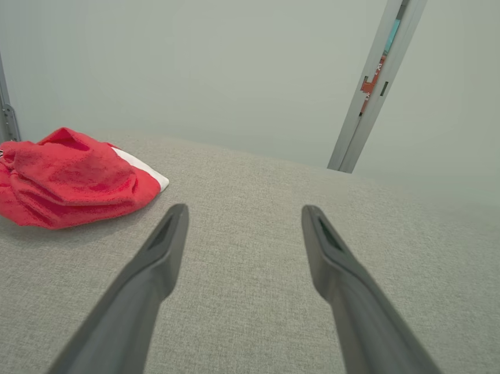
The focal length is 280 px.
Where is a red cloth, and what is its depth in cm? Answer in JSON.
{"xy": [58, 182], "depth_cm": 22.3}
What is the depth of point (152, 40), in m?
0.694
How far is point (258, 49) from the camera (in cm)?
67.5
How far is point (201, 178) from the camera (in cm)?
37.6
